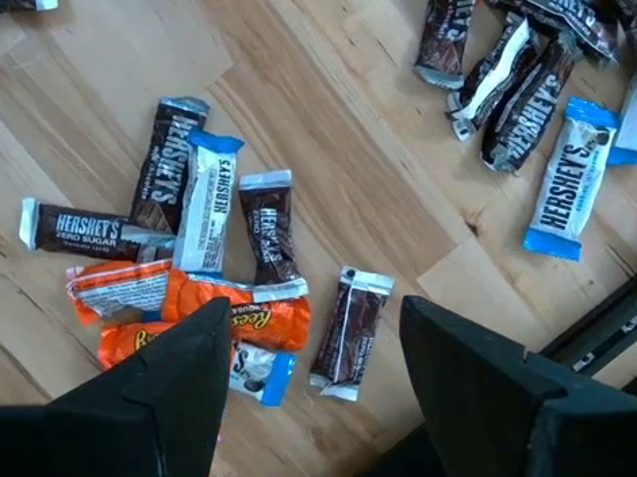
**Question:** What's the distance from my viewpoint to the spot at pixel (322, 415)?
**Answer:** Somewhere near 27.8 cm.

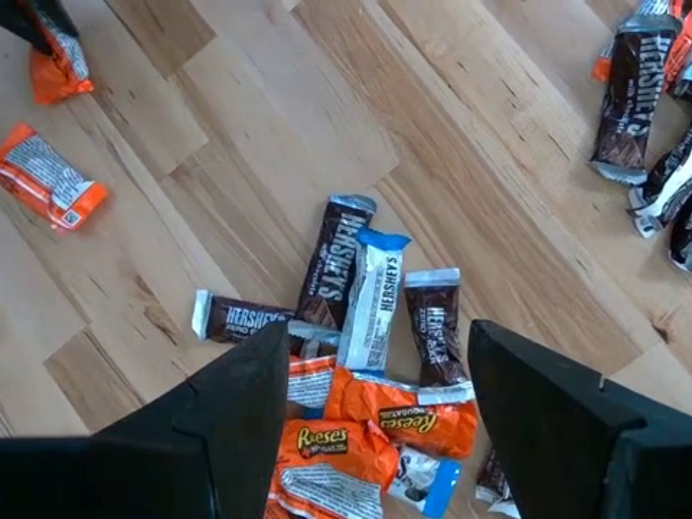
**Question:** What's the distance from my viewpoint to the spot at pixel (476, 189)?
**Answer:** Somewhere near 27.5 cm.

